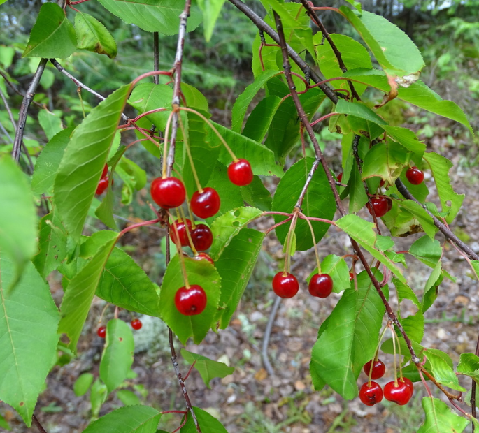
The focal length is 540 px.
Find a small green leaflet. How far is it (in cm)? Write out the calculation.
Position in the image: (117, 354)
Edges: (110, 392), (122, 320)
Size in the image = √((122 - 110)² + (392 - 320)²) = 73 px
True size ≈ 4.5 cm
Depth = focal length · true size / size in the image = 540 · 4.5 / 73 = 33.3 cm
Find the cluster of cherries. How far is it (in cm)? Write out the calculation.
Position in the image: (192, 230)
Edges: (181, 313), (234, 160)
Size in the image = √((234 - 181)² + (313 - 160)²) = 162 px
True size ≈ 4.7 cm
Depth = focal length · true size / size in the image = 540 · 4.7 / 162 = 15.7 cm
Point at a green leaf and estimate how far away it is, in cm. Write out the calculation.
Position in the image: (86, 160)
Edges: (65, 225), (125, 85)
Size in the image = √((125 - 65)² + (225 - 85)²) = 152 px
True size ≈ 4.1 cm
Depth = focal length · true size / size in the image = 540 · 4.1 / 152 = 14.6 cm
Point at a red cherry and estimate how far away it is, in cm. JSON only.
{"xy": [168, 192], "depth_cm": 13.6}
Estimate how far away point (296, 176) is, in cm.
21.4
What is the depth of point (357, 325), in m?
0.203
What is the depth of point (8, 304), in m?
0.175
